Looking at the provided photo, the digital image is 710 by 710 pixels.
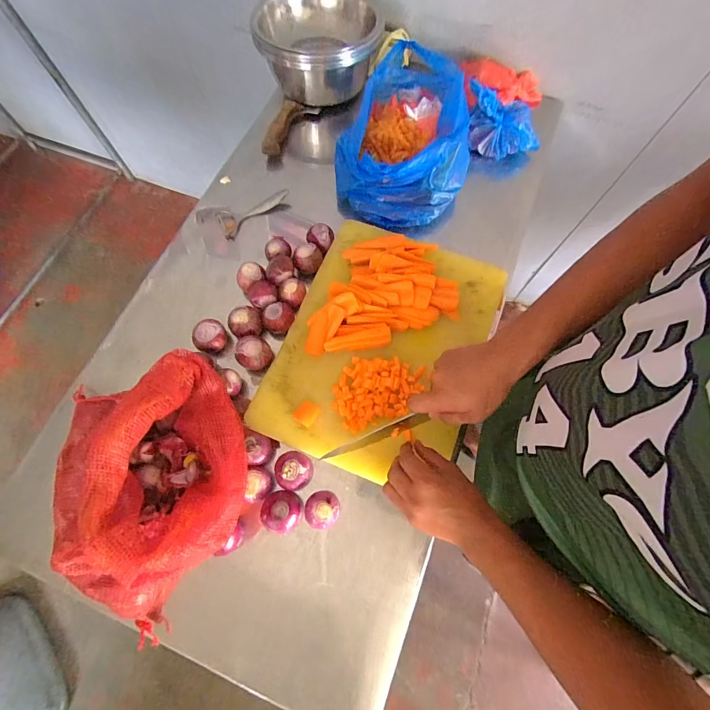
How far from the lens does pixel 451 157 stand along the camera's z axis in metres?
0.602

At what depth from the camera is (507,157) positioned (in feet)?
2.350

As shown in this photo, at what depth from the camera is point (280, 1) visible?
72.8cm

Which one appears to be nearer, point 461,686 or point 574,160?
point 574,160

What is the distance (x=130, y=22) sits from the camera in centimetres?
108.7

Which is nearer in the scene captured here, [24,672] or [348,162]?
[348,162]

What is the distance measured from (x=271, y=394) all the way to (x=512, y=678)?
1224 mm

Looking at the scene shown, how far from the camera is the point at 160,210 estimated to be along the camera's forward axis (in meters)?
1.662

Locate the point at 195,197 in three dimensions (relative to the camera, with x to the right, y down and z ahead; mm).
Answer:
(-741, -730, 1684)

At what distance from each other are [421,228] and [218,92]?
1.040 m

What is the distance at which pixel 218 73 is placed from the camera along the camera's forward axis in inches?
45.40

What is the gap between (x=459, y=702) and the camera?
41.16 inches

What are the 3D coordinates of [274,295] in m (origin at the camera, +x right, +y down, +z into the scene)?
(-0.133, -0.097, 0.598)

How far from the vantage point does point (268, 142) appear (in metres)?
0.705

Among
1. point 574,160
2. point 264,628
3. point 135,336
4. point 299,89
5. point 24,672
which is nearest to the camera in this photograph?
point 264,628

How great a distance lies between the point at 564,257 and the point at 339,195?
82.2cm

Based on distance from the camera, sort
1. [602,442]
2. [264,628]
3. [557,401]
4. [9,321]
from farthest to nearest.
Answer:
1. [9,321]
2. [264,628]
3. [557,401]
4. [602,442]

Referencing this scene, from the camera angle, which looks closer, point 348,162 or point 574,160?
point 348,162

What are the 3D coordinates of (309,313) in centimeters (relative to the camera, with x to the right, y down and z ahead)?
(-7.5, -6.7, 59.2)

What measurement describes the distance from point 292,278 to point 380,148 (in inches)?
10.80

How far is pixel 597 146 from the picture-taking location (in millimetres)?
830

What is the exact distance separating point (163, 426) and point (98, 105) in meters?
1.531

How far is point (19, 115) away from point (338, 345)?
1.918 metres
